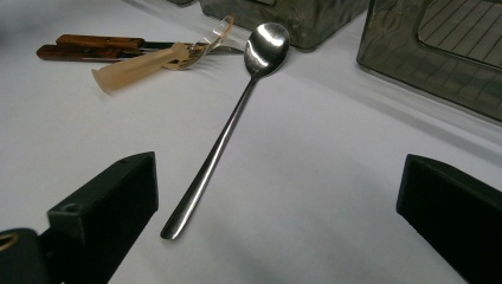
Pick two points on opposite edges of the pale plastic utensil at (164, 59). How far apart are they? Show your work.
Actual span ≈ 11.9 cm
Endpoints: (99, 85), (228, 34)
Span in pixels = √((228 − 99)² + (85 − 34)²) = 139 px
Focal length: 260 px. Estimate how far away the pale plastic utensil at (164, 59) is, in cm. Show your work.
Depth = focal length × actual span / span in pixels = 260 × 11.9 / 139 = 22.3 cm
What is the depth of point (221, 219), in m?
0.135
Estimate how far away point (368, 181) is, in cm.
13.8
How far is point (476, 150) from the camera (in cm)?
14.1
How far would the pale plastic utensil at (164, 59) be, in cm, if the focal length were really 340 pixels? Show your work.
Depth = focal length × actual span / span in pixels = 340 × 11.9 / 139 = 29.1 cm
